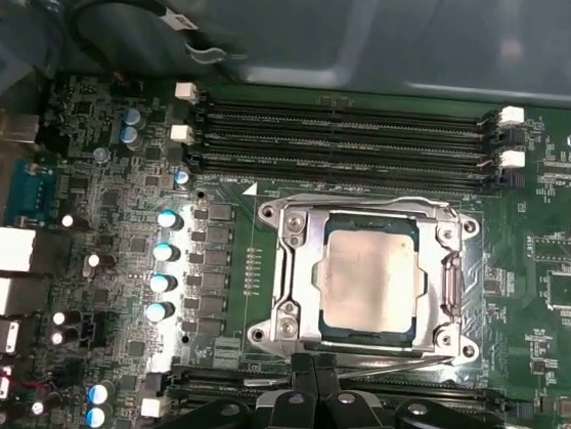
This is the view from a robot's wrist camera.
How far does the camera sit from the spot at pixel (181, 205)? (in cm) 19.0
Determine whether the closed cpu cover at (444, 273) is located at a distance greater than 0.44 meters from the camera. nope
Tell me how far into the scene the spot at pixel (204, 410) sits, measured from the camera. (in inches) 4.0
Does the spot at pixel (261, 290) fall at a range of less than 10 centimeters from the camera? nope
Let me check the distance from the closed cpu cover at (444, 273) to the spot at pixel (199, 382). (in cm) 11.7
